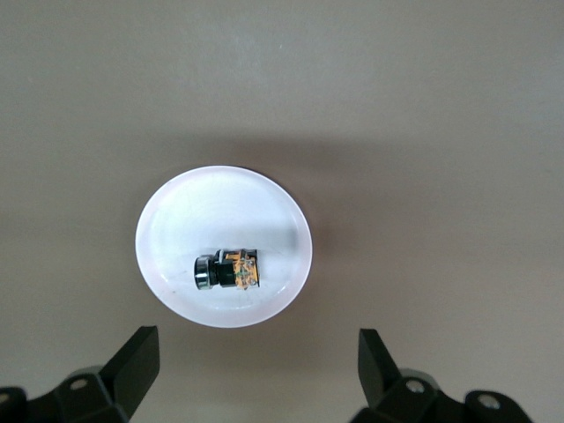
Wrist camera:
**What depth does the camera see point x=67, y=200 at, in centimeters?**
about 35.9 cm

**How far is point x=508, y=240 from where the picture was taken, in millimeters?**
about 380 mm

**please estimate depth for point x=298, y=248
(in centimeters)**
about 37.0 cm

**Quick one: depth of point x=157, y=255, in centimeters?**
about 37.2 cm

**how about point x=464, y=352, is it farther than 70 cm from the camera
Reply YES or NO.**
NO

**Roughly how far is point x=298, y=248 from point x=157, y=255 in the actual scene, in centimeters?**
about 15.4 cm

